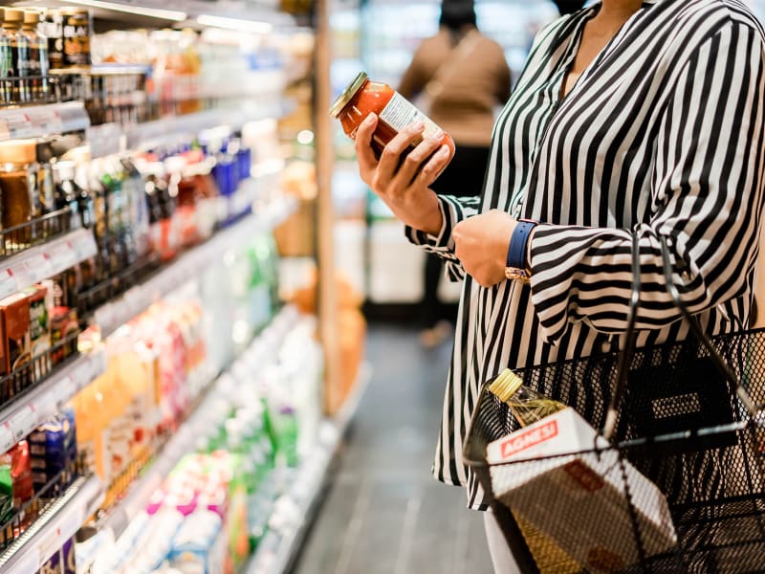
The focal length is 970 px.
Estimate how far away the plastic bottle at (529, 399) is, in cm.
124.8
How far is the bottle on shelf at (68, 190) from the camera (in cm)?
189.1
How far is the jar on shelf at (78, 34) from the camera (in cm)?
179.9
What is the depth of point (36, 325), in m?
1.683
